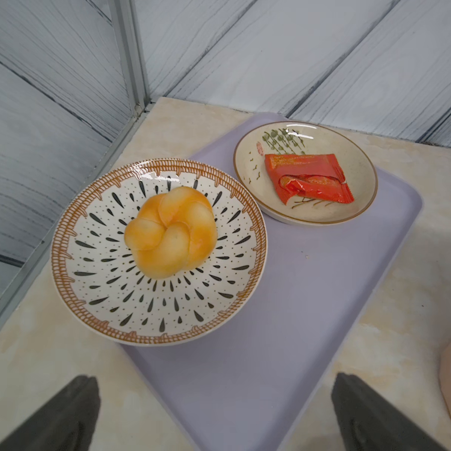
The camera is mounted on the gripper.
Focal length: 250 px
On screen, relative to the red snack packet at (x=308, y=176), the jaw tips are lower.
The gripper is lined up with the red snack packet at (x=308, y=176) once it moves 12.8 cm to the right and 1.0 cm up.
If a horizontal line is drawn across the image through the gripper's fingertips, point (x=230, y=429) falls below it.
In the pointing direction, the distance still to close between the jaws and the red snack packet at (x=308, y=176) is 25.6 cm.
